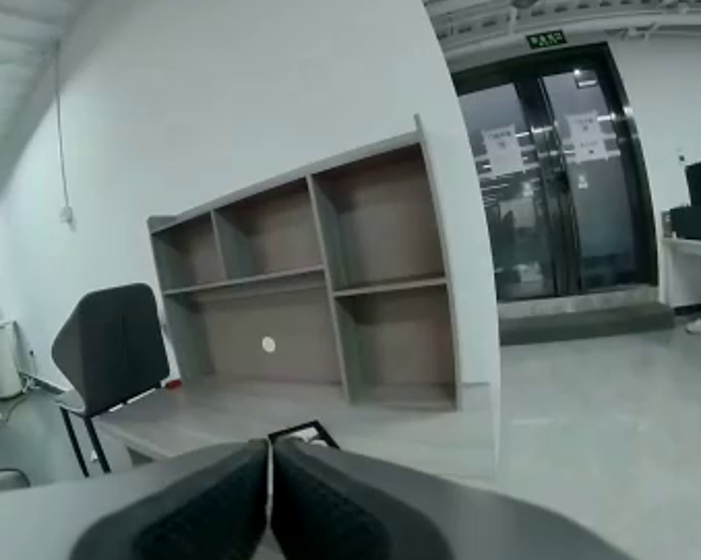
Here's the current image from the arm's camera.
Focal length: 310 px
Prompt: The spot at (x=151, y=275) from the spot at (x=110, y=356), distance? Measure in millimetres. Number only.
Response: 397

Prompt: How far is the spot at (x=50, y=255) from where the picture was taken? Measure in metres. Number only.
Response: 1.482

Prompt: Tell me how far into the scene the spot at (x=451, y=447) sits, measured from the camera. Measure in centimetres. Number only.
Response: 51.8

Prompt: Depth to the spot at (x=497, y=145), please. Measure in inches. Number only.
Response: 121.3

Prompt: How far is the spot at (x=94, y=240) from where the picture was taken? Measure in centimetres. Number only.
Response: 124.0

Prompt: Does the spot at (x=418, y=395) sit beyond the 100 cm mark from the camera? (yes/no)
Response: no

